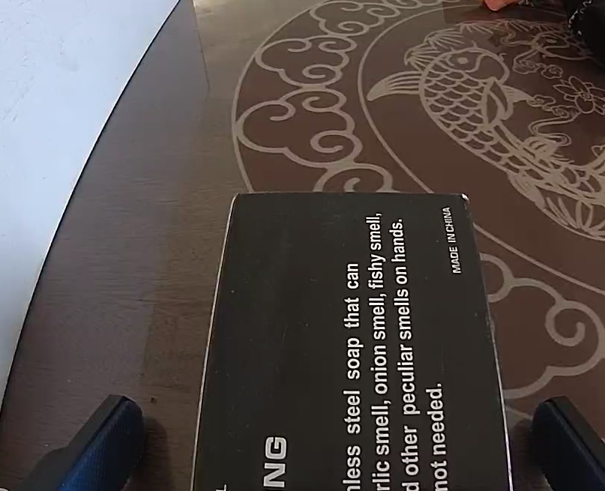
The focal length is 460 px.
**Check if the dark table at (x=197, y=110) is closer to camera than the black box at (x=351, y=425). (Y/N)**
N

**Say the depth of pixel (x=236, y=363). [cm]**
8.6 centimetres

**Which has the larger depth value, pixel (x=229, y=196) or pixel (x=60, y=306)?**
pixel (x=229, y=196)

**What's the depth of pixel (x=268, y=113) in this frame (cm)?**
19.0 centimetres

**How far back from the lens is pixel (x=189, y=386) (cm)?**
12.0 centimetres

